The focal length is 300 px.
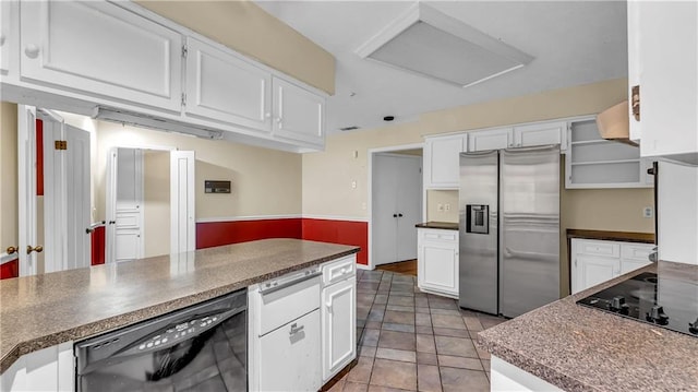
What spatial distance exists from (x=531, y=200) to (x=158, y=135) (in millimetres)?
4707

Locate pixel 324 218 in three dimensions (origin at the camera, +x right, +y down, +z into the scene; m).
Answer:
(-0.46, 0.43, 5.68)

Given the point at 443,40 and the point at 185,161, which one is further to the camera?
the point at 185,161

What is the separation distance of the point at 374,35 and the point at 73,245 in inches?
117

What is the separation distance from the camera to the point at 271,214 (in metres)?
5.51

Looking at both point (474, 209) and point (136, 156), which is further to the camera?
point (136, 156)

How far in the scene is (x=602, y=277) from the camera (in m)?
2.86

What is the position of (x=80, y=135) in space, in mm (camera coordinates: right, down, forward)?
(-2455, -548, 2746)

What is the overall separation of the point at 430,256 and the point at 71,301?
3476 millimetres

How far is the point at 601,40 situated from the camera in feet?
7.42

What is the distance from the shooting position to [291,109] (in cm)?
218

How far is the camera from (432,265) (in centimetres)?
386

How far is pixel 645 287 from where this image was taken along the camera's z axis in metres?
1.14

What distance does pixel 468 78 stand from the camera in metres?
2.82

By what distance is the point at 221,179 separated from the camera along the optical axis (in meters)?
4.85

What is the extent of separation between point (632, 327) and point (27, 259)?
2949 mm

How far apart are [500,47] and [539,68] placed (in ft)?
2.51

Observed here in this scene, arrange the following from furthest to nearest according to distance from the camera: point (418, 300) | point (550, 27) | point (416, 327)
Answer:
point (418, 300), point (416, 327), point (550, 27)

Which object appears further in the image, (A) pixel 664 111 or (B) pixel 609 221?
(B) pixel 609 221

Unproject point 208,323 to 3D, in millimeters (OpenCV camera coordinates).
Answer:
(-591, 538, 1268)

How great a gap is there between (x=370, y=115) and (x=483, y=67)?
1925 millimetres

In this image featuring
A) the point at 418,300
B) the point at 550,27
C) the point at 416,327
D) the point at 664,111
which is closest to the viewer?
the point at 664,111

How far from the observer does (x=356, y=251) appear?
223 cm
